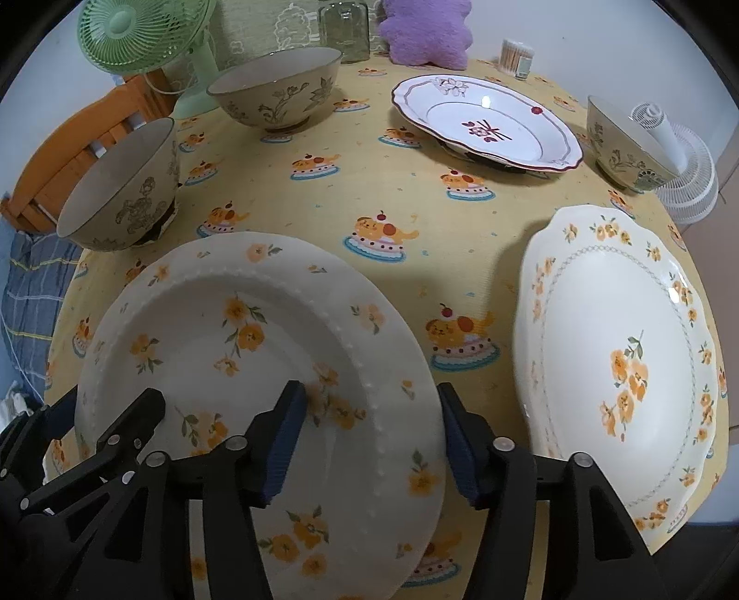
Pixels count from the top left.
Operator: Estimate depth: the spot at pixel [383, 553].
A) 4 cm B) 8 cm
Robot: B
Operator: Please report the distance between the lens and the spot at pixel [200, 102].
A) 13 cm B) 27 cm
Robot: B
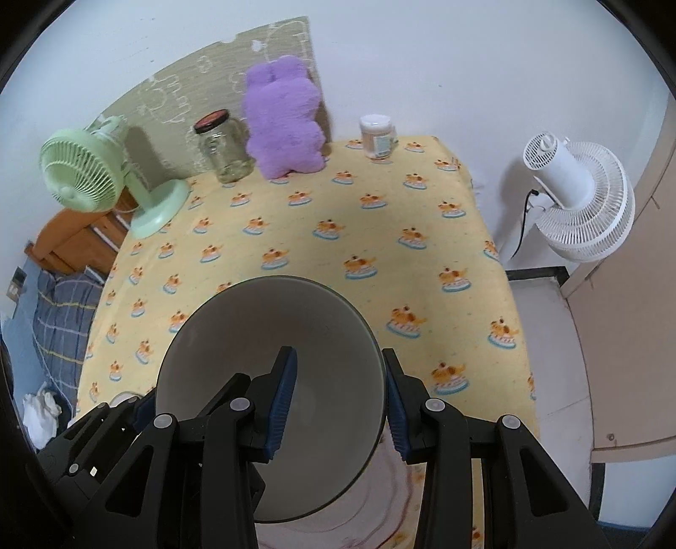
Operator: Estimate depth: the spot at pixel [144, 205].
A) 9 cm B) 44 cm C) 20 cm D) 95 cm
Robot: B
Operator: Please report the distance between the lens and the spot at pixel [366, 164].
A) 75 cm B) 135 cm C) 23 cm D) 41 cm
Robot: D
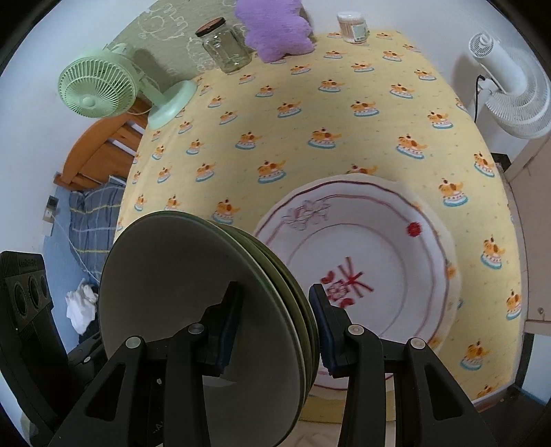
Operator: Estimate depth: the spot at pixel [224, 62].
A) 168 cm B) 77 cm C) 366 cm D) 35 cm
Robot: D
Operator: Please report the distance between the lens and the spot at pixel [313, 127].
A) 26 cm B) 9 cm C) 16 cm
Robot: A
